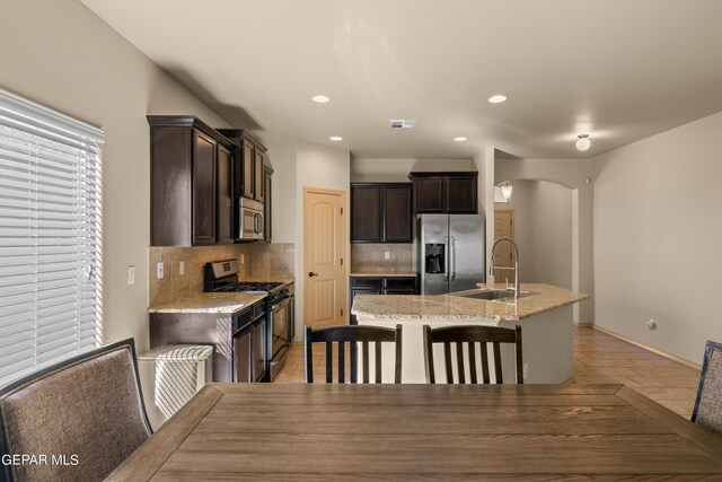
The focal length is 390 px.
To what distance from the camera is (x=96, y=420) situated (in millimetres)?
1125

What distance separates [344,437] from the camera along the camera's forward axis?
1118 mm

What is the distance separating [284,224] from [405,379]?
3.09 meters

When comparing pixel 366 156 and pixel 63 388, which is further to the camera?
pixel 366 156

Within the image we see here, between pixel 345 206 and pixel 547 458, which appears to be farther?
pixel 345 206

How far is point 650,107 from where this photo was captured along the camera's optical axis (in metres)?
3.79

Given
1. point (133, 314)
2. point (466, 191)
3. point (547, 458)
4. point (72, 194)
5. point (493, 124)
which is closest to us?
point (547, 458)

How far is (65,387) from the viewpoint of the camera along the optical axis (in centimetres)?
106

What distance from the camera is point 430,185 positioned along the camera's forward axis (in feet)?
18.8

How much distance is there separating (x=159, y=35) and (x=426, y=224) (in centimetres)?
371

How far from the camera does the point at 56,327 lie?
6.46 feet

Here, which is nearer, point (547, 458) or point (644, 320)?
point (547, 458)

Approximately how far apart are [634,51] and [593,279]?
4.23 m

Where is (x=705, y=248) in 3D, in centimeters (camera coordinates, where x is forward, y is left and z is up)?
(411, -358, -8)

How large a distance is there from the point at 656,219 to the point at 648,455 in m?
4.79

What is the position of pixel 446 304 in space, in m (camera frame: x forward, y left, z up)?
(2.90, -0.62, -0.46)

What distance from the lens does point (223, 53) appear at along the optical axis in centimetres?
272

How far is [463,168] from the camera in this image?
6.20m

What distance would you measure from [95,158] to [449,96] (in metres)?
2.76

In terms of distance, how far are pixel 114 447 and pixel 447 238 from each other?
457 centimetres

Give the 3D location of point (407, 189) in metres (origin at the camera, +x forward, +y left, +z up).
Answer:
(5.92, -0.70, 0.78)

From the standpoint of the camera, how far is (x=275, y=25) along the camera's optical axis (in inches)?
92.8

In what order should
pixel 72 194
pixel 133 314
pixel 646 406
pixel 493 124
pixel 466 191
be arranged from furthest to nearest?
pixel 466 191
pixel 493 124
pixel 133 314
pixel 72 194
pixel 646 406
